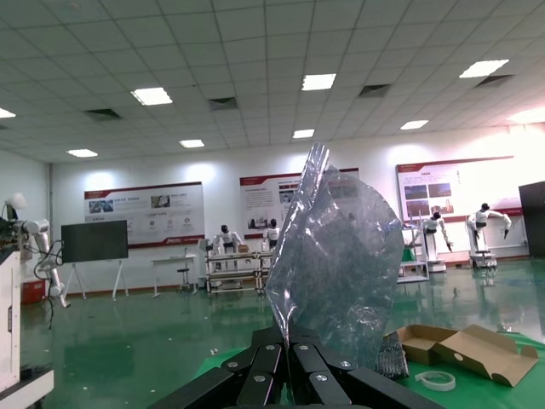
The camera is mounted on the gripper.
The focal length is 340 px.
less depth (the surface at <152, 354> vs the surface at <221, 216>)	the surface at <152, 354>
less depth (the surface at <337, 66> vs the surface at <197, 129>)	the surface at <337, 66>
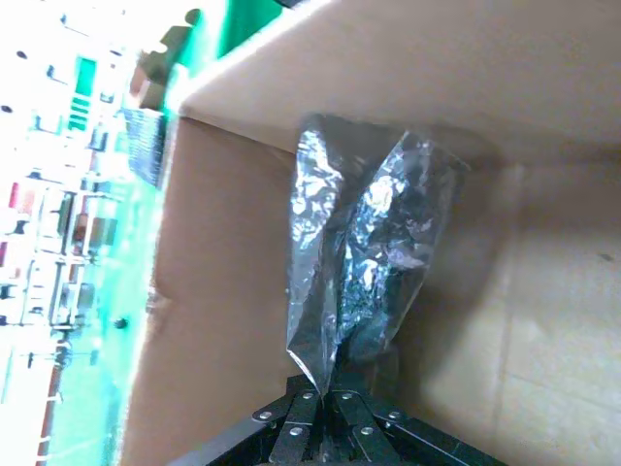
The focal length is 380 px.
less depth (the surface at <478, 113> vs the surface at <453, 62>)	the surface at <453, 62>
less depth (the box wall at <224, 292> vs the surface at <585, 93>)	the surface at <585, 93>
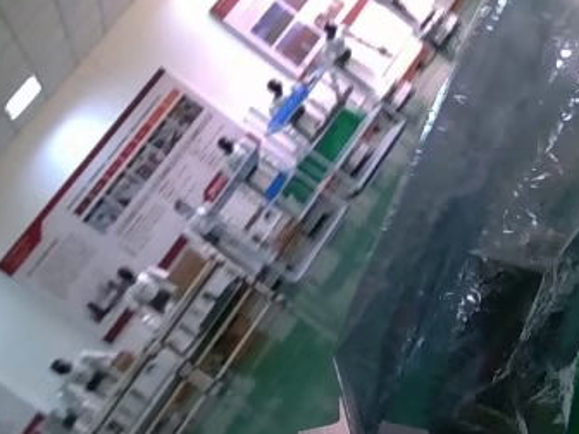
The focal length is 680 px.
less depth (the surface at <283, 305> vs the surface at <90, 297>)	the surface at <283, 305>
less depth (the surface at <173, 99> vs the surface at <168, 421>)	the surface at <168, 421>
